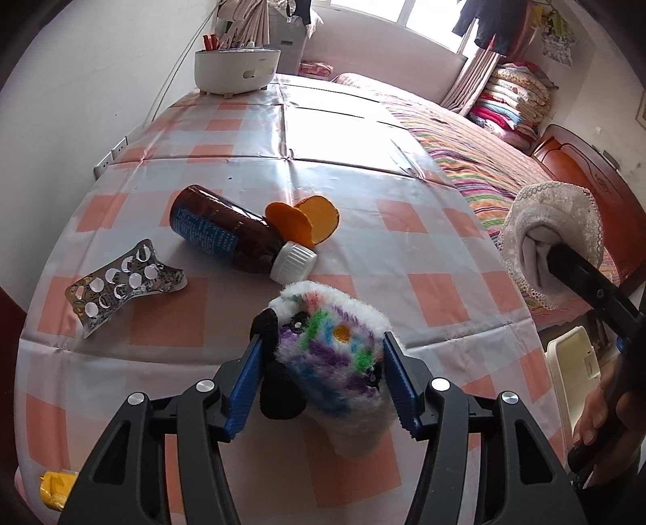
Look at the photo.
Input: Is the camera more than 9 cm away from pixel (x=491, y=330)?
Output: Yes.
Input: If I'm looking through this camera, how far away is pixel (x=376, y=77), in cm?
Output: 190.5 cm.
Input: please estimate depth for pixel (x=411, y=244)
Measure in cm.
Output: 24.5 cm.
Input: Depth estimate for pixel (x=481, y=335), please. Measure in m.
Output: 0.196 m.
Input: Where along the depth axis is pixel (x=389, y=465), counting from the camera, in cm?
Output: 11.9 cm.
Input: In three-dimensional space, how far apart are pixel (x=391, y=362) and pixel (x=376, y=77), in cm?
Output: 278.2 cm.
